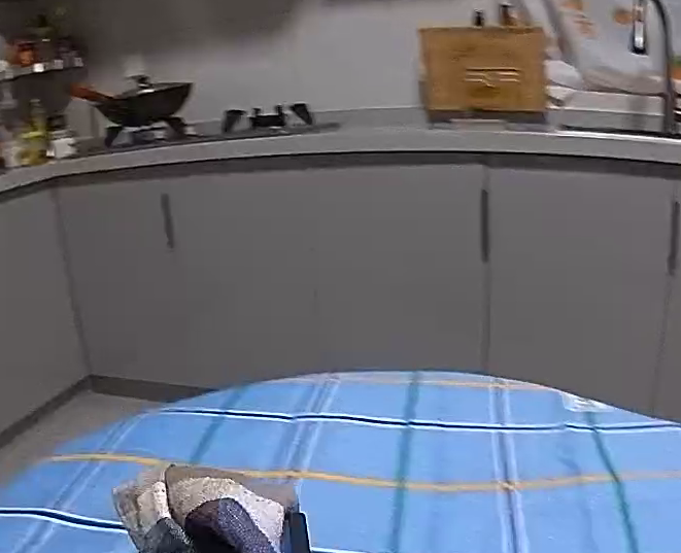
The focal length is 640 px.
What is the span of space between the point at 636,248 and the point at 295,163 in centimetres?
81.4

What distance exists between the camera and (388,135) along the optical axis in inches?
55.56

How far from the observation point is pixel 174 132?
1.90 m

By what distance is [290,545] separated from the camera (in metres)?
0.10

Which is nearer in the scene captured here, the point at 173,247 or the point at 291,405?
the point at 291,405

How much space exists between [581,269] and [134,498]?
137.3cm

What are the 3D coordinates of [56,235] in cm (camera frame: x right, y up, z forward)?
(-85.3, 14.6, 179.8)

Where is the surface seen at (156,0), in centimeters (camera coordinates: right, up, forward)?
(-63.4, 103.5, 211.5)

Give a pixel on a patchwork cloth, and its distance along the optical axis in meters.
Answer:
(206, 521), 0.108 meters

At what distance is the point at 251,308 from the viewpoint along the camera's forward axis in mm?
1674

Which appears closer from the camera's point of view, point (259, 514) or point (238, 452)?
point (259, 514)

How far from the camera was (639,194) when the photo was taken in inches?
50.14

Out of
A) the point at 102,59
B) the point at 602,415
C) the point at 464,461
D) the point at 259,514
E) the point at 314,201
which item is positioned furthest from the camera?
the point at 102,59

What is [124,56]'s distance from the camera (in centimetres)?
220.6

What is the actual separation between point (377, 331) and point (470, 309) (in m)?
0.24

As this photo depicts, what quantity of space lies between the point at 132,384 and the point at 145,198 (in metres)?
0.61

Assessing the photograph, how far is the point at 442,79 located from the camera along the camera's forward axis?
1792 mm

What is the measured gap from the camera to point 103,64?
2242 millimetres
